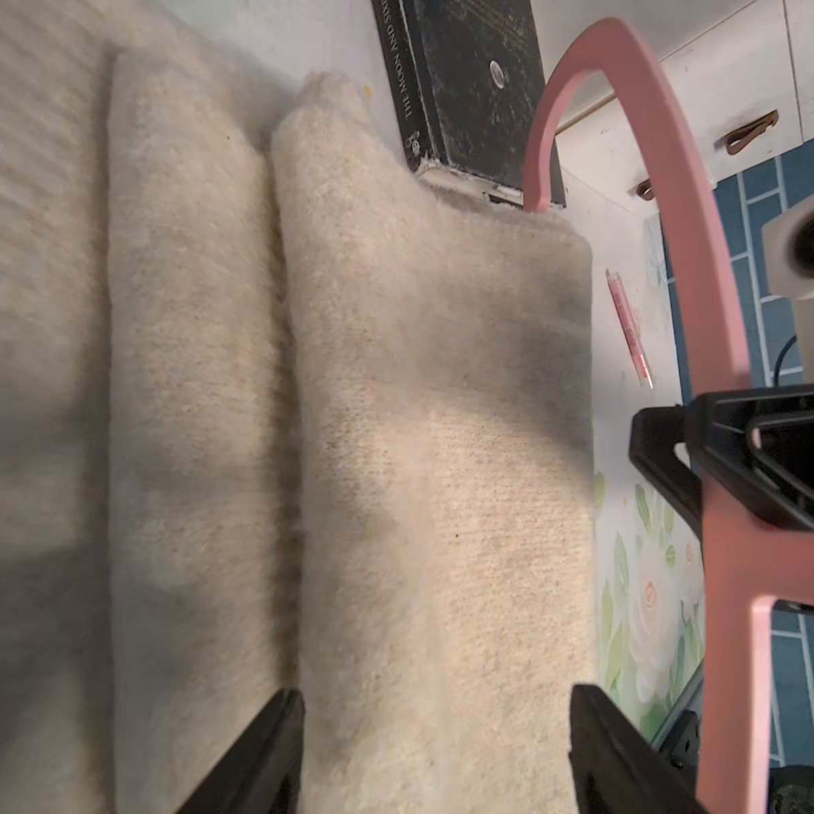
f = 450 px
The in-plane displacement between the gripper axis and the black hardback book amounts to 1 inch to the right and 6 inches up.
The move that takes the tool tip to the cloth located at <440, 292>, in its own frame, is 0 inches to the right, 2 inches up and 4 inches forward.
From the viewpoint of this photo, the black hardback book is 9 inches away.
